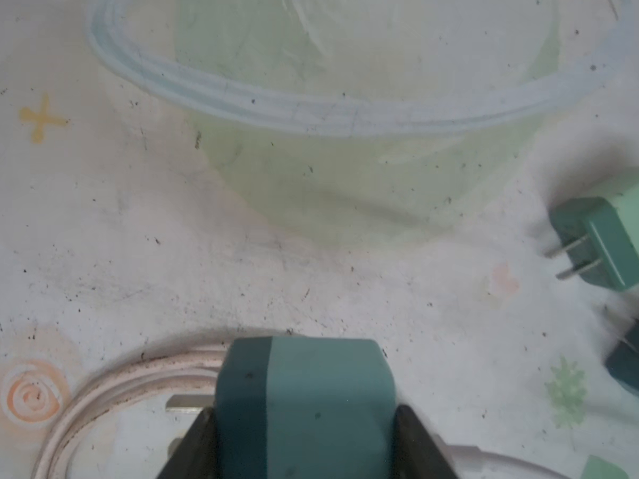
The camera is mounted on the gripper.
Q: Suppose someone insists the prongs at 186,404 is not closer to the camera than the teal charger at 322,393. Are they wrong or right?
A: right
Q: A pointer held at the teal charger at 322,393 should indicate the prongs at 186,404. Which way in the image does it aim horizontally, left or right?
A: left
Q: With zero at the image's left edge, would a horizontal ruler reading at the teal charger at 322,393 exceed one at the prongs at 186,404?
A: yes
